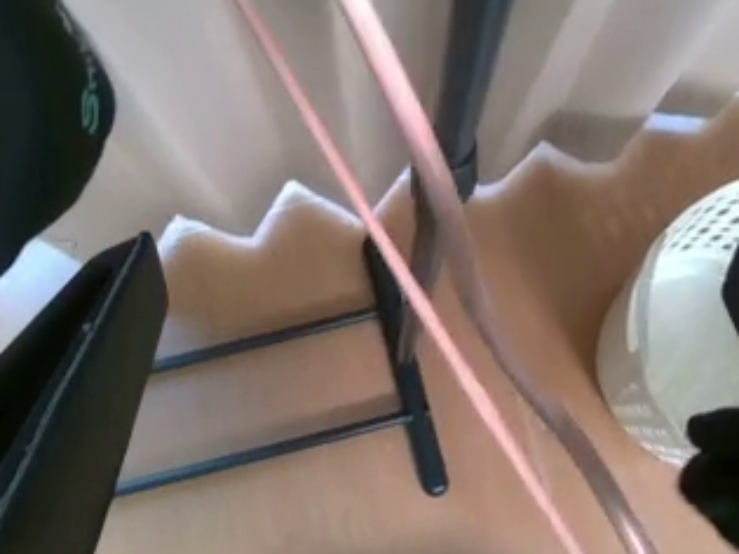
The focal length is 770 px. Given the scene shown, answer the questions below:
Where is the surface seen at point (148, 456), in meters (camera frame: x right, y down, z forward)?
(-0.336, 0.275, 1.177)

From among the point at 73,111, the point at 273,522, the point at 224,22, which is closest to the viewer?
the point at 73,111

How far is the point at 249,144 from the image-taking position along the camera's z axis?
101.2 cm

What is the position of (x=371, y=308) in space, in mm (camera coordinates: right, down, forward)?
(4, 50, 1221)

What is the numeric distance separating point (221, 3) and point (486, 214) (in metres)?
0.645

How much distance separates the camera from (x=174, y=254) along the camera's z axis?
1.252m

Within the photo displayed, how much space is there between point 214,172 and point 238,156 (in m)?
0.046

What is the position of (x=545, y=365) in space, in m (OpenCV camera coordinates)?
(0.279, 0.140, 1.207)

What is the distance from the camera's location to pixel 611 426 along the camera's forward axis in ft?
3.894

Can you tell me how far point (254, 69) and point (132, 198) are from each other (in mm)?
291

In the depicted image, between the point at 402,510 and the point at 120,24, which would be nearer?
the point at 120,24

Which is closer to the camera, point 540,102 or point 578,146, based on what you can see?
point 540,102

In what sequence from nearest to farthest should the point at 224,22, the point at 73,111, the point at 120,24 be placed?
the point at 73,111
the point at 120,24
the point at 224,22

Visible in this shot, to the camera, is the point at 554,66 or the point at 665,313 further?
the point at 665,313

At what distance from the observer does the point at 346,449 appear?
118.1 centimetres

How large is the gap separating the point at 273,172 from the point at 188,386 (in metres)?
0.360

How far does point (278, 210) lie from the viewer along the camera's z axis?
1.274 metres

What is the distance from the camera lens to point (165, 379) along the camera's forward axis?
1.205m

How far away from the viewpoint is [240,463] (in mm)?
1169

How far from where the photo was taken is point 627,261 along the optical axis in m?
1.254

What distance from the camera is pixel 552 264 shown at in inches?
49.36

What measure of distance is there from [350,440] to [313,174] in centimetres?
41.0

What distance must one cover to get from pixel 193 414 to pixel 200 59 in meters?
0.608
